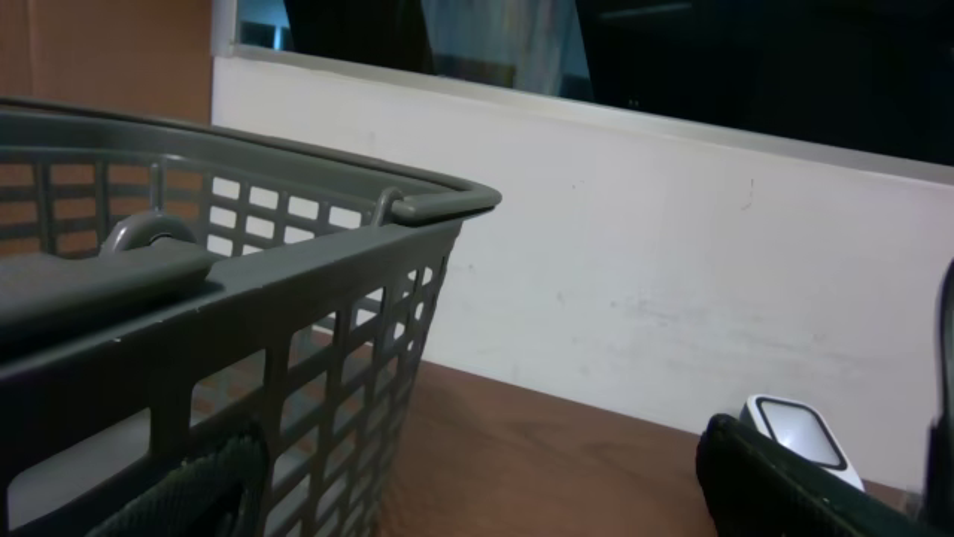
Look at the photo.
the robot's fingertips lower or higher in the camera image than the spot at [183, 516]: Higher
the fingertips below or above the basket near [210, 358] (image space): Below
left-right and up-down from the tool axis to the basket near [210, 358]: Left 48mm, up 19mm
